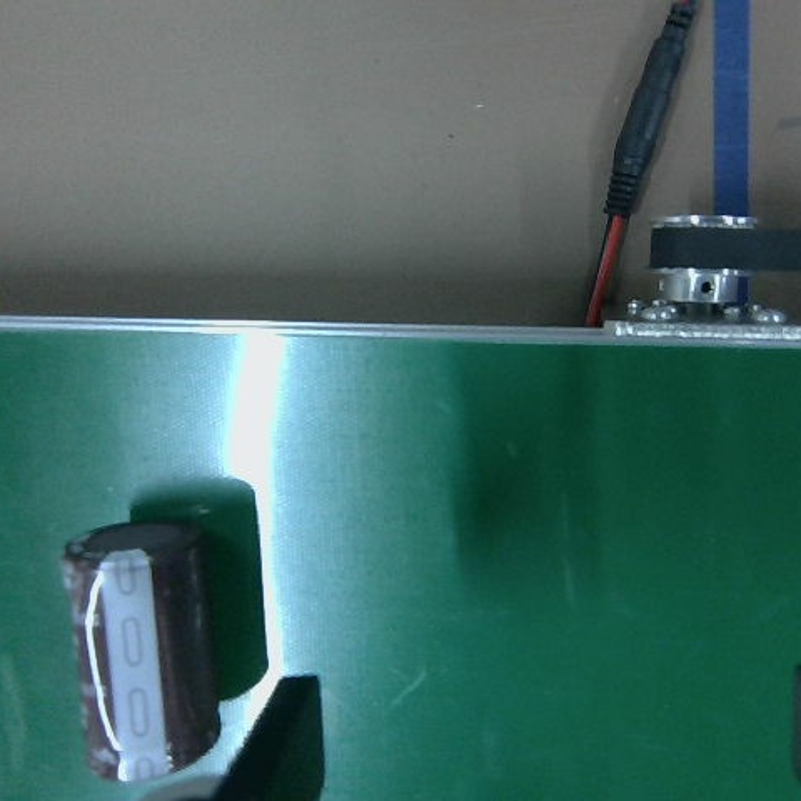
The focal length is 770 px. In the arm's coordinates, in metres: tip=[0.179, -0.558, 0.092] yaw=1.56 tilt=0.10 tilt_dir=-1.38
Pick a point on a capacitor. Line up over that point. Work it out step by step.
Capacitor: at (132, 574)
Going straight down, the gripper lands at: (556, 632)
Error right in the image ≈ -0.094 m
Error up in the image ≈ 0.020 m
Image right, in the arm's axes = (cos(yaw), sin(yaw)) = (cos(1.56), sin(1.56)) = (0.011, 1.000)
Image up, in the arm's axes = (-sin(yaw), cos(yaw)) = (-1.000, 0.011)
Move = error right × image right + error up × image up = -0.094 × (0.011, 1.000) + 0.020 × (-1.000, 0.011) = (-0.021, -0.094) m
Goal = tip + move = (0.179, -0.558) + (-0.021, -0.094) = (0.158, -0.652) m
Length of the move = √((-0.021)² + (-0.094)²) = 0.096 m
Lined up to begin with (within 0.02 m)? 0.096 ≥ 0.02, so no
